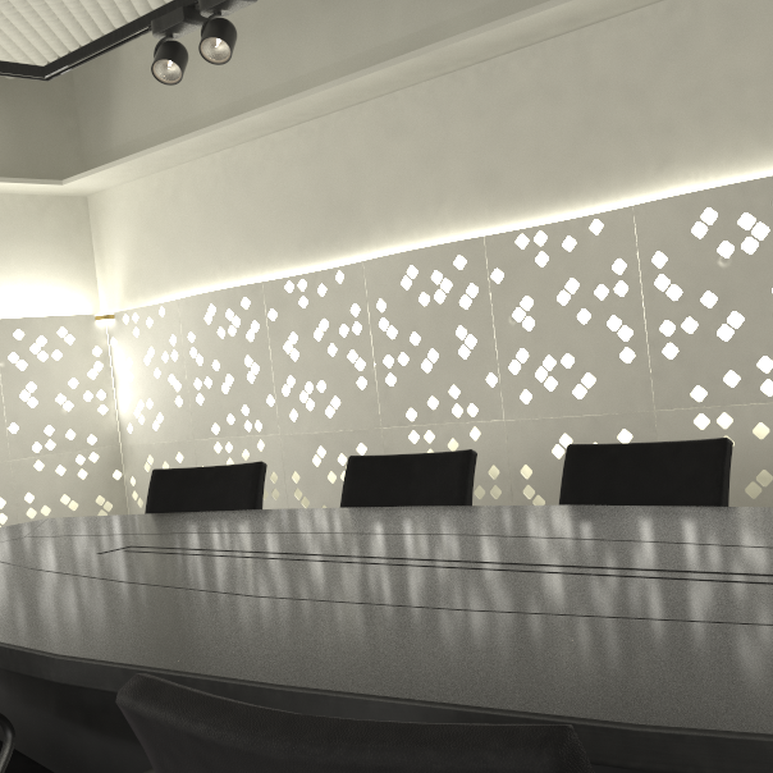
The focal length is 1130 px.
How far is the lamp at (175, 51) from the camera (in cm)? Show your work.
Endpoints: (192, 4), (163, 84)
Real span ≈ 24.5 cm
Span in the image = sqrt((192 - 163)^2 + (84 - 4)^2) = 85 px
Depth = focal length * real span / span in the image = 1130 * 24.5 / 85 = 325.7 cm
